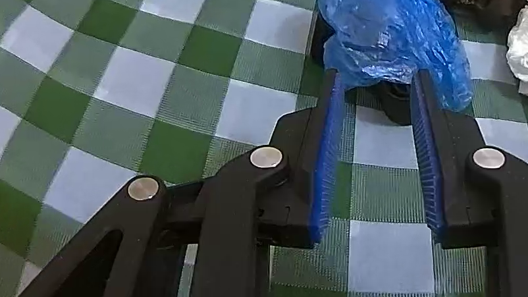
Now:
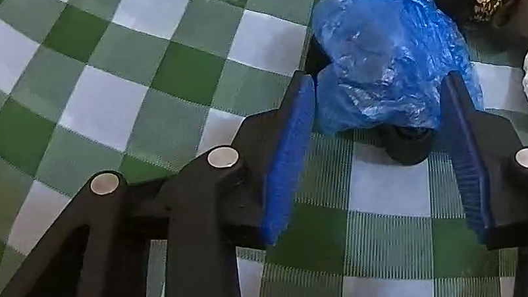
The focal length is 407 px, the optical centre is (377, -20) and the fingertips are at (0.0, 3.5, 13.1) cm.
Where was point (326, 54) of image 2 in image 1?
[330, 26]
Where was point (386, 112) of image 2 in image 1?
[382, 71]
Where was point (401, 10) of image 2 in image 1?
out of view
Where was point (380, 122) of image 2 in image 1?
[378, 79]
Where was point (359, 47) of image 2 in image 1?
[358, 17]
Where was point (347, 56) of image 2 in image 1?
[349, 25]
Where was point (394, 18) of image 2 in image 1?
out of view
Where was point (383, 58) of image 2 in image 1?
[378, 25]
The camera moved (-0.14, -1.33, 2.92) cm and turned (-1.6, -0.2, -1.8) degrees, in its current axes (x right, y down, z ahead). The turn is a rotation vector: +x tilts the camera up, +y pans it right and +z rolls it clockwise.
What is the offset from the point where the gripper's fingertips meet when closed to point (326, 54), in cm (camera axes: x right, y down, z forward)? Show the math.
Same point in image 1: (330, 26)
Lens distortion: small
With the camera's turn undone = (330, 26) rotated by (1.6, 0.2, 1.8) degrees = (330, 13)
Parallax in y = 13 - 54 = -41 px
Pixels from centre = 13 - (-20) = 33 px
Depth = (focal length * move down - pixels from centre * move ahead) / parallax = (407 * (-1.33) - 33 * 2.92) / (-41) = (-541.31 - 96.36) / (-41) = -637.67 / (-41) = 15.6 cm
Right of the camera = (x - centre x) * depth / focal length = (326 - 377) * 15.6 / 407 = -2.0 cm
Down from the camera = (y - centre y) * depth / focal length = (54 - (-20)) * 15.6 / 407 = 2.8 cm
Offset = (right, down, depth) - fingertips = (-2.0, 2.8, 15.6) - (0.0, 3.5, 13.1) = (-2.0, -0.7, 2.5) cm
Between the fingers? no
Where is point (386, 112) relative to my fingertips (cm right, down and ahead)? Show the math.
Same point in image 1: (382, 71)
Lens distortion: small
With the camera's turn undone = (382, 71) rotated by (1.6, 0.2, 1.8) degrees = (381, 59)
Parallax in y = 59 - 112 = -53 px
Pixels from centre = 59 - (-20) = 79 px
Depth = (focal length * move down - pixels from centre * move ahead) / parallax = (407 * (-1.33) - 79 * 2.92) / (-53) = (-541.31 - 230.68) / (-53) = -771.99 / (-53) = 14.6 cm
Right of the camera ≈ 0.3 cm
Down from the camera ≈ 4.9 cm
Offset = (right, down, depth) - fingertips = (0.3, 4.9, 14.6) - (0.0, 3.5, 13.1) = (0.3, 1.4, 1.5) cm
Between the fingers? maybe
